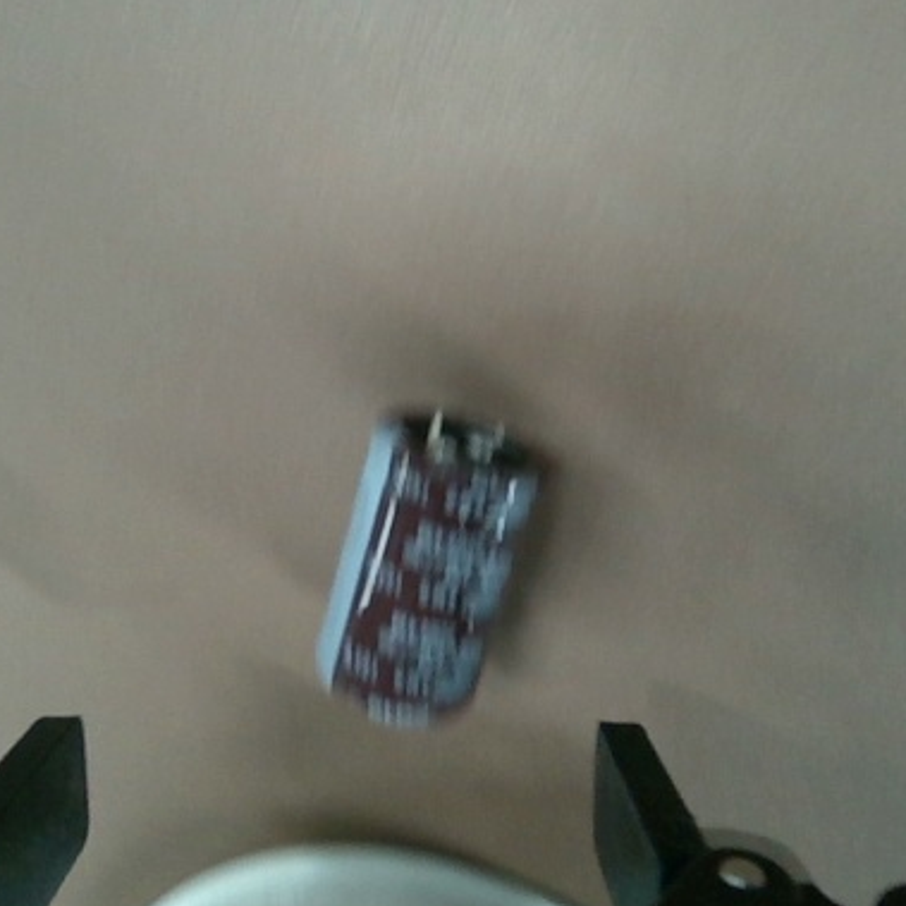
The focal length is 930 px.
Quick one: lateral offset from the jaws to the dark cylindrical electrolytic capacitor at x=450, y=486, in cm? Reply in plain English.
Seen from the wrist camera, the dark cylindrical electrolytic capacitor at x=450, y=486 is offset from the fingertips by 1.9 cm to the right.
